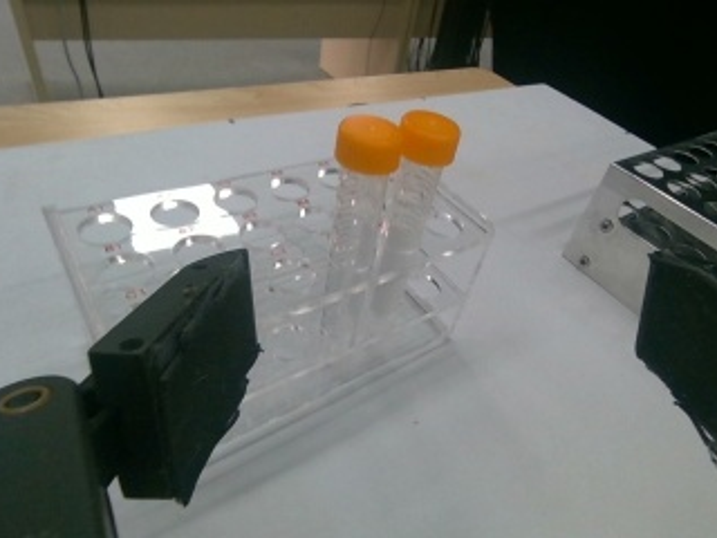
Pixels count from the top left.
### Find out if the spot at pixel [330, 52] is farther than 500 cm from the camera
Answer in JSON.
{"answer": false}

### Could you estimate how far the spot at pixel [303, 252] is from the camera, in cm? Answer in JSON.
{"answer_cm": 18.0}

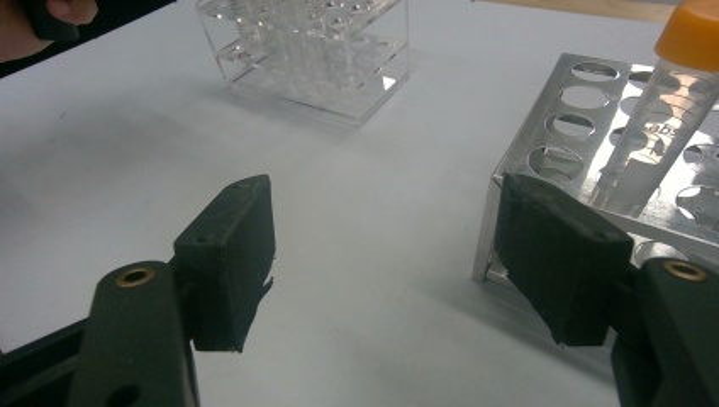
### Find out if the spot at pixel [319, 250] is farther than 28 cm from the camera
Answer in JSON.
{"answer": false}

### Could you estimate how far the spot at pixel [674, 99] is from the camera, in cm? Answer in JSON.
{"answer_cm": 9.8}

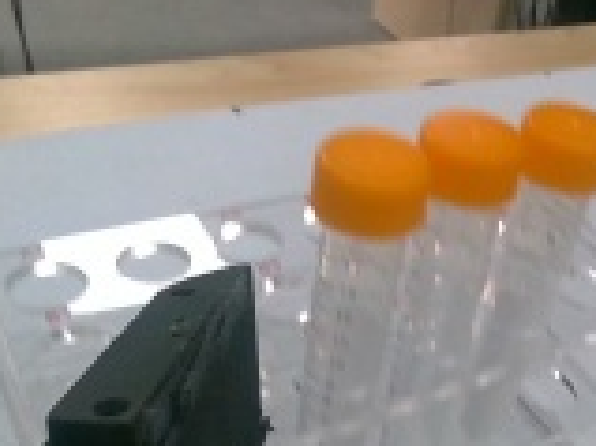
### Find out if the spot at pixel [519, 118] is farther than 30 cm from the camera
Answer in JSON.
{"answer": true}

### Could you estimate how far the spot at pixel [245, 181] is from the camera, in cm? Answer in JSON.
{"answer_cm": 36.5}

